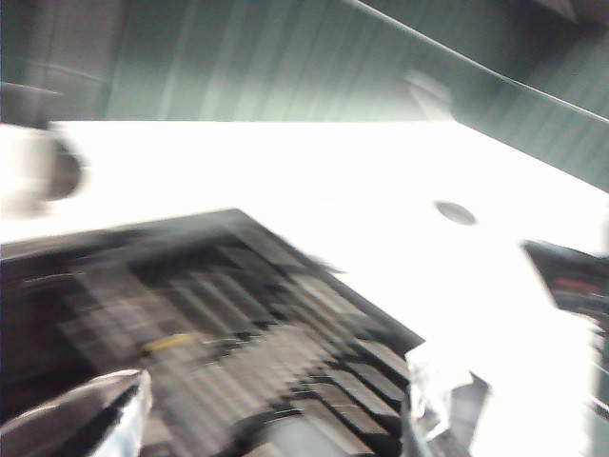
i need the depth for point column 97, row 43
Answer: Approximately 45.8 cm.
Check whether the distance from the camera to point column 148, row 268 exceeds 90 cm.
Answer: No
Give me the difference in range between point column 578, row 192 and point column 410, row 309, the first being farther.
Answer: About 117.7 cm further away.
Depth reading at point column 291, row 149?
Answer: It's about 87.4 cm away.
